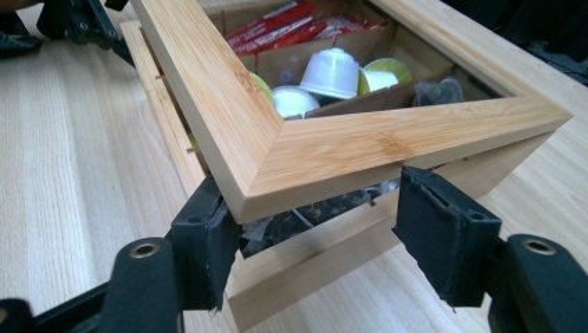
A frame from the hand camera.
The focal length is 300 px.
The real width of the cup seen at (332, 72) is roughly 39 millimetres.
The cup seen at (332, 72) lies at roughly 222 millimetres from the camera.
